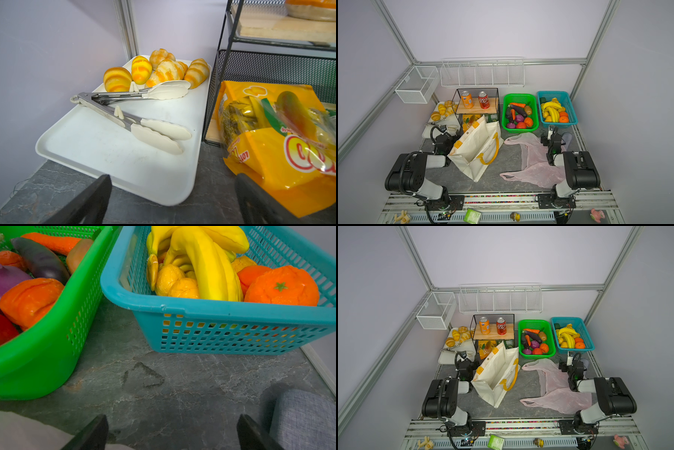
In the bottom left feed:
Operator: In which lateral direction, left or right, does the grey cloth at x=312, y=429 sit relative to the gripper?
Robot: Right
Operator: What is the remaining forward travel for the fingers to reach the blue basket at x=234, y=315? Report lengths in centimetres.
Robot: 3.5 centimetres
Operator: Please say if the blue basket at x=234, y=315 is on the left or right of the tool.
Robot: Right
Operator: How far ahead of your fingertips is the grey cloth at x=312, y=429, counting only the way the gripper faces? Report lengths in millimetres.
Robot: 24 millimetres
